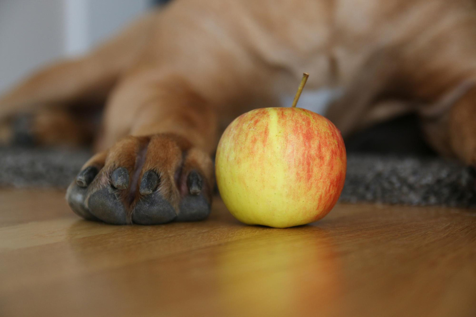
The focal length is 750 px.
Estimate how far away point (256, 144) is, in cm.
41.1
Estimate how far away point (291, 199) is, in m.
0.412
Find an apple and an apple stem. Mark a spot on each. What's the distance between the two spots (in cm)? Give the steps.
Apple: pixel (281, 167), depth ≈ 40.7 cm
Apple stem: pixel (300, 88), depth ≈ 43.2 cm
Offset across the image ≈ 4.6 cm
Depth offset = 43.2 - 40.7 = 2.5 cm
Straight-line distance = √(offset across the image² + depth offset²) = √(4.6² + 2.5²) = 5.2 cm
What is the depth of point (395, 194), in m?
0.540
